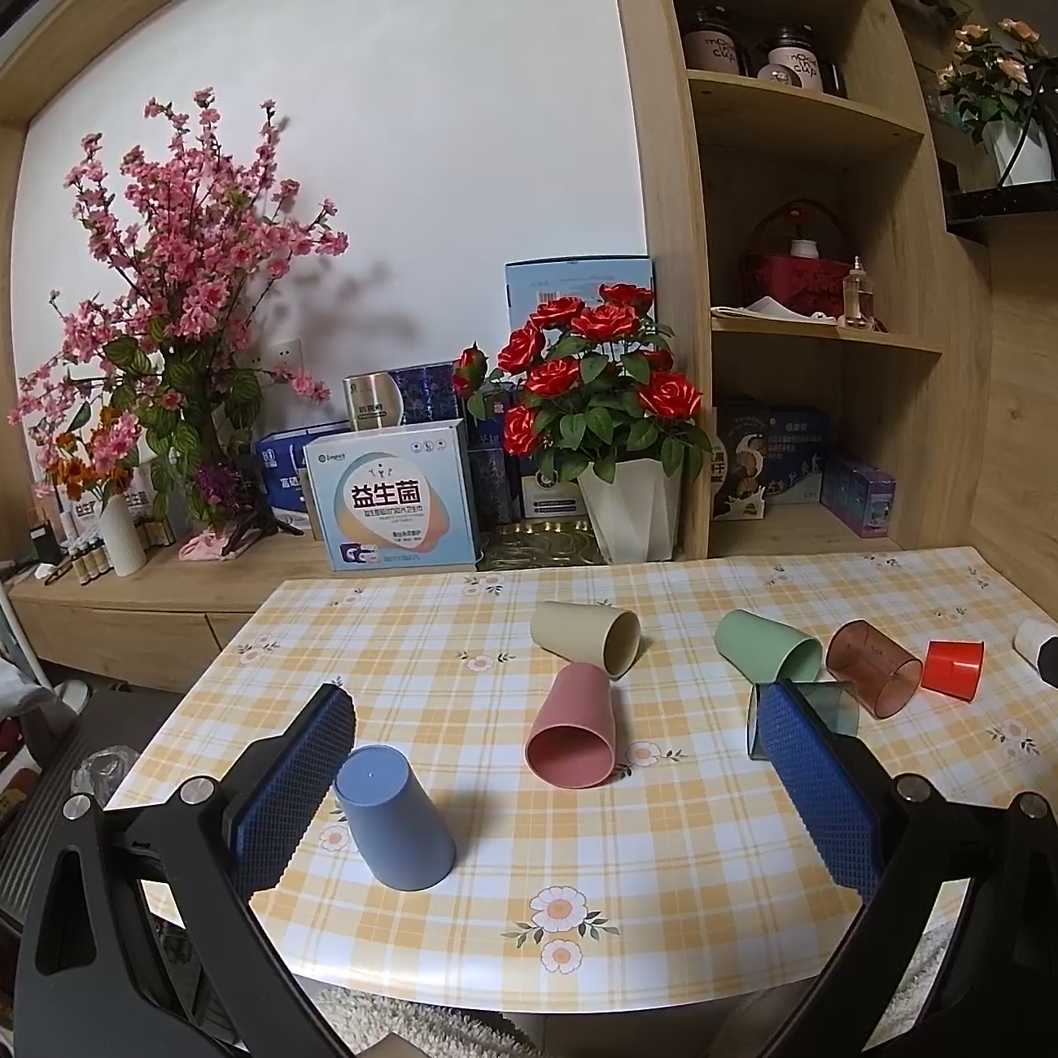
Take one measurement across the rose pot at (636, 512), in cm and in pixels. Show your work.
Physical span ≈ 13.3 cm
Edge pixels: (589, 514), (678, 508)
Span in the image = √((678 - 589)² + (514 - 508)²) = 89 px
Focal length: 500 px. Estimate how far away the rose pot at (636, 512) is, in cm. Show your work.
Distance from the camera = focal length × physical span / span in the image = 500 × 13.3 / 89 = 74.7 cm
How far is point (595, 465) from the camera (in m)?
0.652
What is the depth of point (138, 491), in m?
0.999
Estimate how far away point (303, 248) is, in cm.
70.9
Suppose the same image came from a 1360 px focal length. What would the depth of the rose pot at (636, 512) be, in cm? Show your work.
Distance from the camera = focal length × physical span / span in the image = 1360 × 13.3 / 89 = 203.2 cm
